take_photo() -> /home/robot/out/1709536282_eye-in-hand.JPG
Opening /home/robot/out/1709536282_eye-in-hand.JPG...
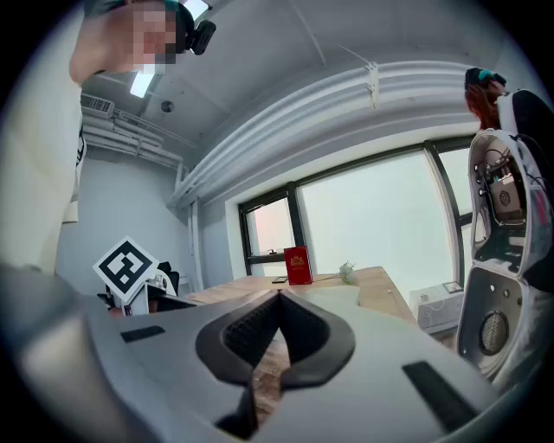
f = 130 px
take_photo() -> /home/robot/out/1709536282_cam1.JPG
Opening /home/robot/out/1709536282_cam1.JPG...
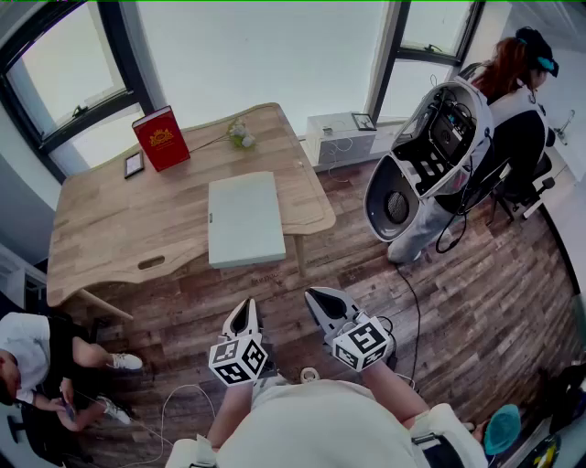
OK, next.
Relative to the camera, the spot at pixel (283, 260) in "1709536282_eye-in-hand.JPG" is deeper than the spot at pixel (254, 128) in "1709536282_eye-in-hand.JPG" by 0.65 m.
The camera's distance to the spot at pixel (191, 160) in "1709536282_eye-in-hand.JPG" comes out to 2.17 m.
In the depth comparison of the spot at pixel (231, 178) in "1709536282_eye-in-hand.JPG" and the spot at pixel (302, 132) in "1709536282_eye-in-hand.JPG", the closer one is the spot at pixel (302, 132) in "1709536282_eye-in-hand.JPG".
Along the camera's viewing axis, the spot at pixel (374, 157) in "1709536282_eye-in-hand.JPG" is 1.11 m out.
